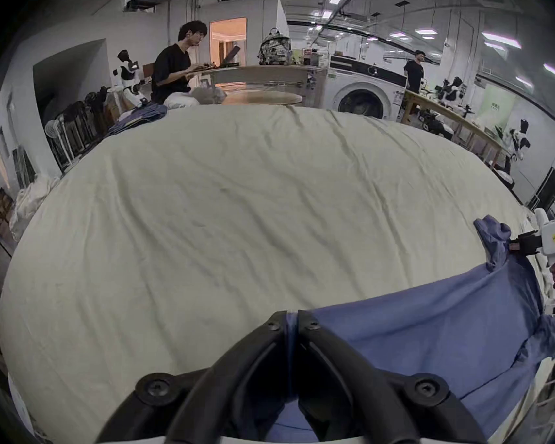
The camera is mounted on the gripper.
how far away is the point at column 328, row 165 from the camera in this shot Roughly 34.3 cm from the viewpoint.
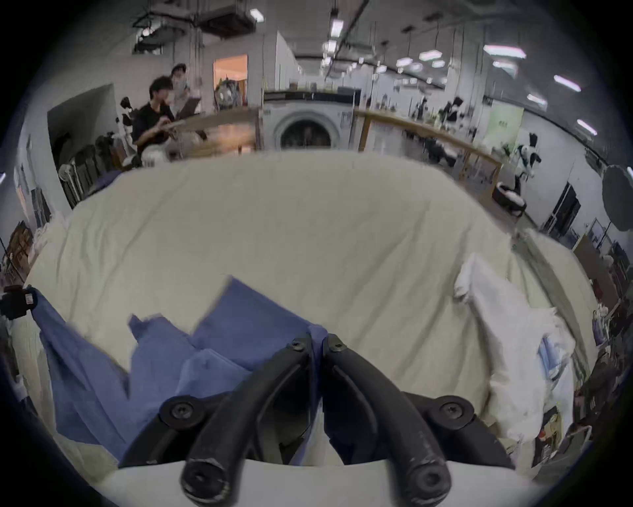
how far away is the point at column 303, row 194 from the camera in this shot Roughly 41.7 cm from the viewpoint.
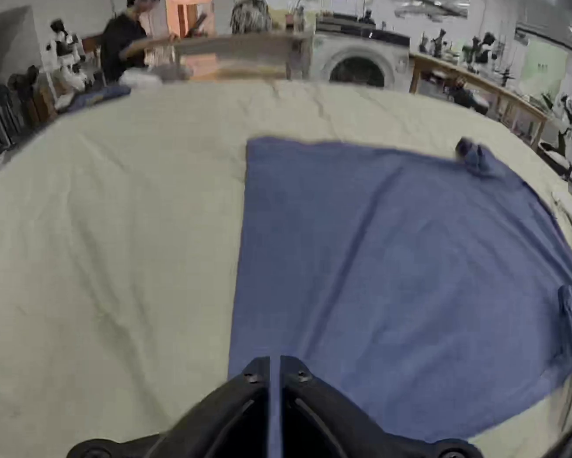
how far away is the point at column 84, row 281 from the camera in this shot Roughly 20.8 cm from the viewpoint.
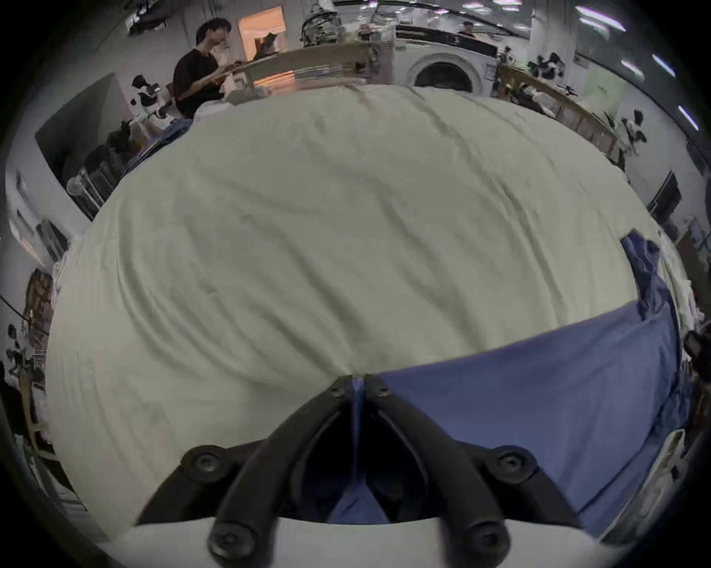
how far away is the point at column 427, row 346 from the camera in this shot Roughly 11.9 cm from the viewpoint.
